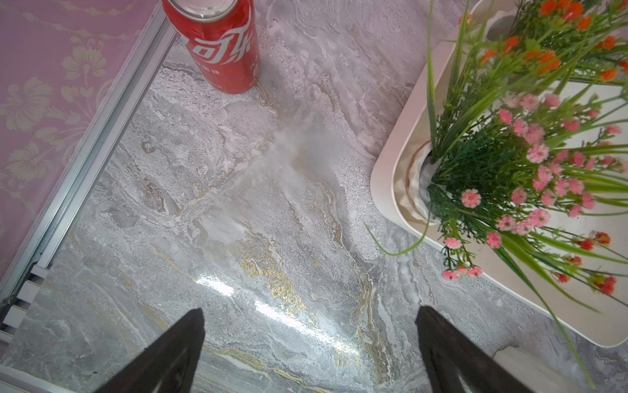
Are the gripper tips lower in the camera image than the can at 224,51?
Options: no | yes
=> yes
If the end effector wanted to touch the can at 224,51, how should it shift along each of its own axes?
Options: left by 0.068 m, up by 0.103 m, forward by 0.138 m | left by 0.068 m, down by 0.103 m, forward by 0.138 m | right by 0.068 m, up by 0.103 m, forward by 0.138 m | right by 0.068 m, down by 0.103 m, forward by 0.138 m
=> left by 0.068 m, up by 0.103 m, forward by 0.138 m
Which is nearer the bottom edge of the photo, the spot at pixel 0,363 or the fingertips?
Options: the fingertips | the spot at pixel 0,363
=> the spot at pixel 0,363
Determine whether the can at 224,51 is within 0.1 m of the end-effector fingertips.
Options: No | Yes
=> No
